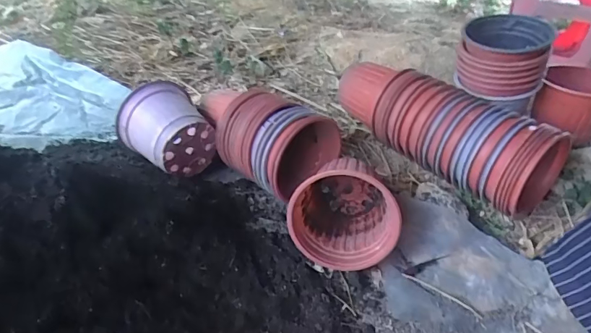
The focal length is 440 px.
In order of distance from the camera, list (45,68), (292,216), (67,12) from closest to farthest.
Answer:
(292,216) → (45,68) → (67,12)

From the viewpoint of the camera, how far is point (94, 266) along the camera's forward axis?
560mm

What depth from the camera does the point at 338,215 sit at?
2.791 ft

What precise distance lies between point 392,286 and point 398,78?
0.43 metres

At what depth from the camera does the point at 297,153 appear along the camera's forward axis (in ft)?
2.94

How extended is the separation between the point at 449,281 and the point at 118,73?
3.582 feet

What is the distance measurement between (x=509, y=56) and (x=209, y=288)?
0.69 metres

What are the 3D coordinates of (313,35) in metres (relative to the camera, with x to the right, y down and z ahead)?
(0.061, -0.447, 1.501)

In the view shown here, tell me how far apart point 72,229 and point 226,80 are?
2.560 feet

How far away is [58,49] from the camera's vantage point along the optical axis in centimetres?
135.1

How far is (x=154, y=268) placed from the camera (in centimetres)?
61.0

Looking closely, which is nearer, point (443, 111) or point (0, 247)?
point (0, 247)

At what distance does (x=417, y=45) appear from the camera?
143.3 cm

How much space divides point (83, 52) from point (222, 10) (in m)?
0.58

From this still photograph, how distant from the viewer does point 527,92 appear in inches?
35.88

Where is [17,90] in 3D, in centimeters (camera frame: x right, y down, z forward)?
(-74.0, -20.1, 116.5)

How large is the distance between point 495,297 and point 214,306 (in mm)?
446

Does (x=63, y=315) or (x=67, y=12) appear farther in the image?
(x=67, y=12)

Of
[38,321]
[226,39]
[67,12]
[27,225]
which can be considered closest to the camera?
[38,321]

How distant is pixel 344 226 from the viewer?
0.84m

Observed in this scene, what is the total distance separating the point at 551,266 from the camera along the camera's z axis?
1.565ft

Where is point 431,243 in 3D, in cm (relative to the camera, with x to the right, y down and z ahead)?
(23.7, 13.4, 76.0)

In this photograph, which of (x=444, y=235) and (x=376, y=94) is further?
(x=376, y=94)
